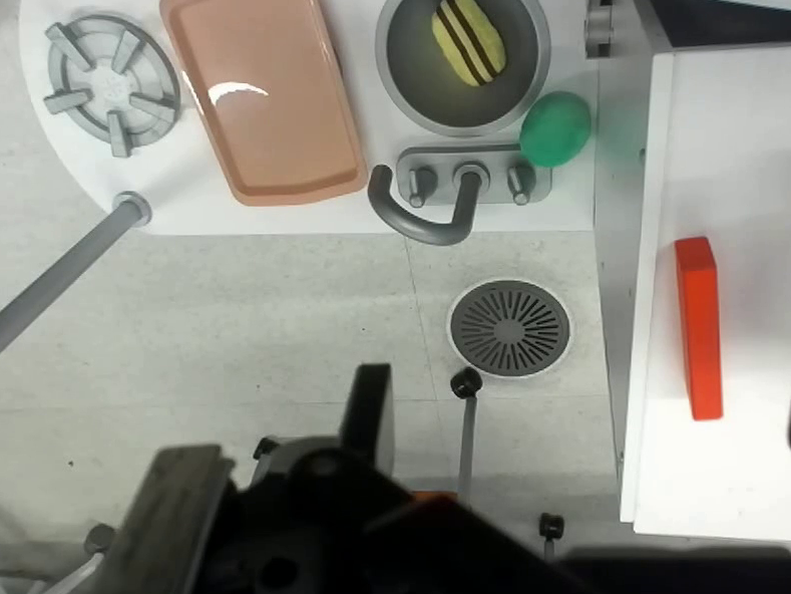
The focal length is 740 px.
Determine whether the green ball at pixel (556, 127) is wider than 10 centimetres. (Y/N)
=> N.
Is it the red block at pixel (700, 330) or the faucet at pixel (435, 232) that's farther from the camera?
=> That's the faucet.
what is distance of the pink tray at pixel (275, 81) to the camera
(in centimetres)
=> 70.7 centimetres from the camera.
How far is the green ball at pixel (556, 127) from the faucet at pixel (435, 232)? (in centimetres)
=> I get 15.3 centimetres.
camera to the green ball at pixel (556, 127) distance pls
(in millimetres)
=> It's about 662 millimetres away.
